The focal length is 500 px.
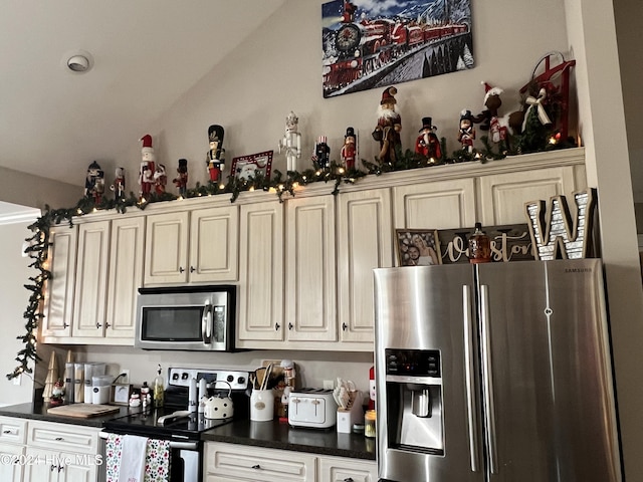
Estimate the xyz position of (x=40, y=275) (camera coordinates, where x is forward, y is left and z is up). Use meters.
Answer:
(3.99, 2.24, -0.28)

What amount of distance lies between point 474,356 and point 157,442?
6.33 ft

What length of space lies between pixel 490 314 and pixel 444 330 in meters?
0.21

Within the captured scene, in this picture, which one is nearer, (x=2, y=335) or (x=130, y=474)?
(x=130, y=474)

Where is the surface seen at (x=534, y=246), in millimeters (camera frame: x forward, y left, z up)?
(2240, -954, -25)

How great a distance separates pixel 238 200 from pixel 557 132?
76.3 inches

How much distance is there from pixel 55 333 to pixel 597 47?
4.00 meters

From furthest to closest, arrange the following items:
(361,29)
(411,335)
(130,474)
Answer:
(361,29) > (130,474) > (411,335)

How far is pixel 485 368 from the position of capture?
6.63 ft

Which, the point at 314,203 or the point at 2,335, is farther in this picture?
the point at 2,335

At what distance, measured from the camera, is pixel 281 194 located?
3.18 meters

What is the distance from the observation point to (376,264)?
286 centimetres

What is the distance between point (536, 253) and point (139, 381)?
3.11 m

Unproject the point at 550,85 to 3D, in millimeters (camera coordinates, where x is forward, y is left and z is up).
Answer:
(2713, -1237, 840)

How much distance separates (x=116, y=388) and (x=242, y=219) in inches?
69.3

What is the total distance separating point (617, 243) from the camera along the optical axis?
1.99 metres

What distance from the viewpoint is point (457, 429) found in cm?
206

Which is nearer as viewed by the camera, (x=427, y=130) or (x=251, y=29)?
(x=427, y=130)

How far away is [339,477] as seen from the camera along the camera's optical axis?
100.0 inches

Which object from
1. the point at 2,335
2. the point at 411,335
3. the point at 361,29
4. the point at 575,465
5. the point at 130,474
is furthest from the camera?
the point at 2,335

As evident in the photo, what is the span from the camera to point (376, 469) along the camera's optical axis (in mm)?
2463

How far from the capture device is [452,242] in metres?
2.59

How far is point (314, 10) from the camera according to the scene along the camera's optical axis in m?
3.65
